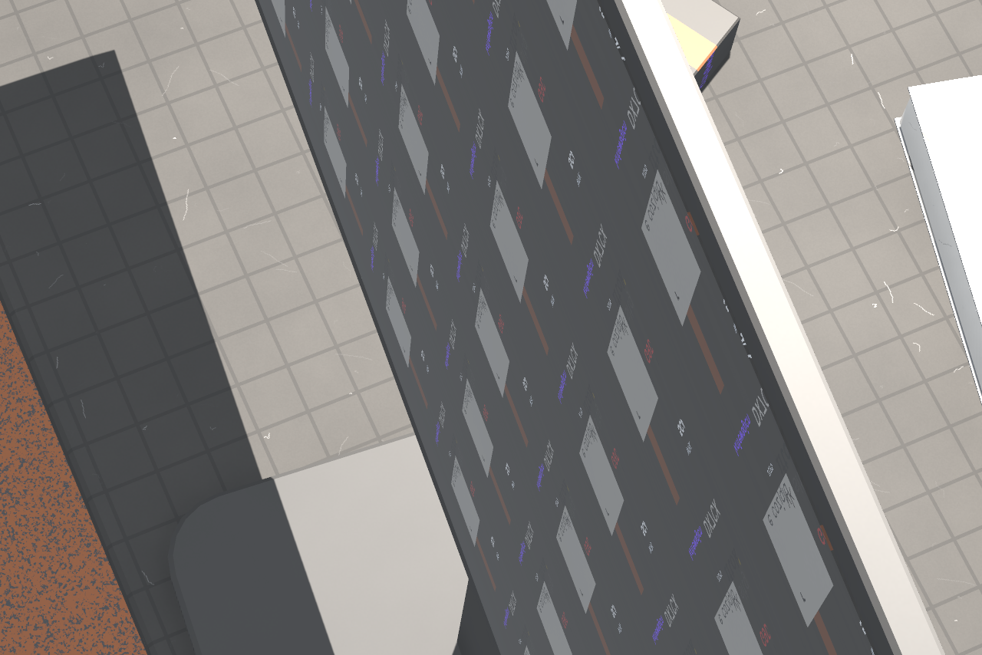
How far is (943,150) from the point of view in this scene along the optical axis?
3.355 feet

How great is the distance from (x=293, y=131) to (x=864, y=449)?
256mm

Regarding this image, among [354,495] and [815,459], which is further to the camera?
[354,495]

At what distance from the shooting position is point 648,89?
0.46m

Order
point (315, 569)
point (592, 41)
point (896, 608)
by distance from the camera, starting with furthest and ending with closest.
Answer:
point (315, 569) > point (592, 41) > point (896, 608)

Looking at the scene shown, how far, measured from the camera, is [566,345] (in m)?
0.58

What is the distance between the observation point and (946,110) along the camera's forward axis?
1.03m

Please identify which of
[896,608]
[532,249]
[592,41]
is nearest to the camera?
[896,608]

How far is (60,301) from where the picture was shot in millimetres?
1003

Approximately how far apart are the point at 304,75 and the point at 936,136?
11.88 inches

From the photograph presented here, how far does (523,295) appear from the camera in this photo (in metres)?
0.61

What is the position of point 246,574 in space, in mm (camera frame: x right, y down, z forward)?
(-89, 90, 955)

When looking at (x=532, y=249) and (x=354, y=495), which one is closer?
(x=532, y=249)

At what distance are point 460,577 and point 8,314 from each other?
0.683ft

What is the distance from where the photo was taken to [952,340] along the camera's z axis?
3.350 feet

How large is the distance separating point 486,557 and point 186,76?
1.125 feet

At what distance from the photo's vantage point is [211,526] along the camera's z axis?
961mm

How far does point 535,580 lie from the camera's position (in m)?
0.70

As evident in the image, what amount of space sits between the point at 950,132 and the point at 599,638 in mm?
438

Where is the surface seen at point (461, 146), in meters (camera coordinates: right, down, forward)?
(-0.007, -0.044, 0.631)

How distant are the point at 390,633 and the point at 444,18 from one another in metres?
0.39

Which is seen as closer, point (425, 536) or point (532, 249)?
point (532, 249)

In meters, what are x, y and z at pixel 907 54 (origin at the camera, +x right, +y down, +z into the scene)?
(0.170, -0.111, 1.070)
